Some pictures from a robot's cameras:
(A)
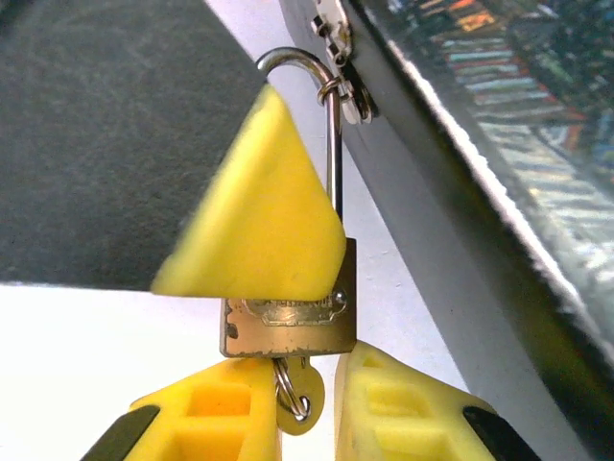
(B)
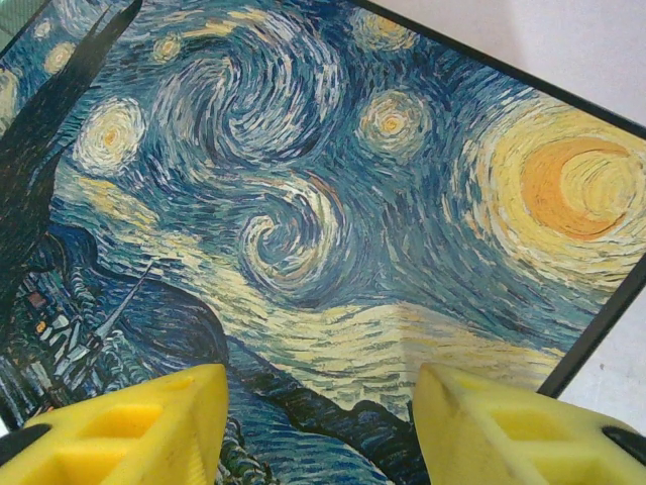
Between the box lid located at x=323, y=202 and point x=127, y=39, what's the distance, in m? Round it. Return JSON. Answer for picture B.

{"estimate_m": 0.20}

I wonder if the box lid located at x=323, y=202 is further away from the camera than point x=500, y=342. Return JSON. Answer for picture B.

{"estimate": true}

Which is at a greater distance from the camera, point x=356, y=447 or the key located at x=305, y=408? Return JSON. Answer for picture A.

{"estimate": "key located at x=305, y=408"}

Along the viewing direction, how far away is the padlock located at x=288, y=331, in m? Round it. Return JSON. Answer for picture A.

{"estimate_m": 0.08}

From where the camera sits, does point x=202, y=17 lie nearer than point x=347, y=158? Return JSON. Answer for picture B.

{"estimate": false}

